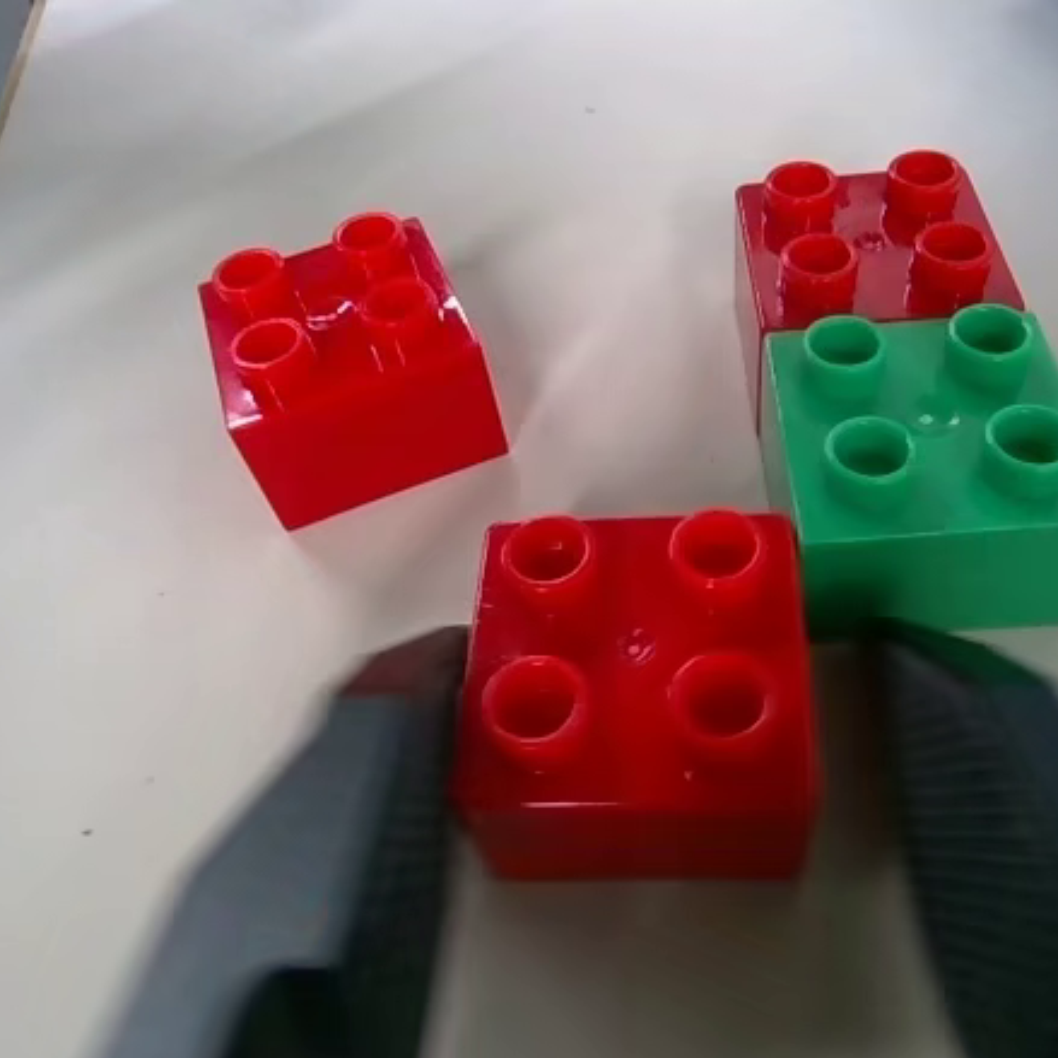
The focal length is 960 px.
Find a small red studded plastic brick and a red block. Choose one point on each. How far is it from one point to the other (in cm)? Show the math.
Small red studded plastic brick: at (895, 242), depth: about 12.8 cm
Red block: at (639, 704), depth: about 8.9 cm
Gap in the image plane: about 6.7 cm
Depth gap = 12.8 - 8.9 = 3.9 cm
Total distance = sqrt(gap in the image plane^2 + depth gap^2) = sqrt(6.7^2 + 3.9^2) = 7.8 cm
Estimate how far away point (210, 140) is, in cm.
19.6
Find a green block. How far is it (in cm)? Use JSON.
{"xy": [933, 468], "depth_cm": 9.8}
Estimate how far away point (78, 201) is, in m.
0.186
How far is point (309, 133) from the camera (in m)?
0.193
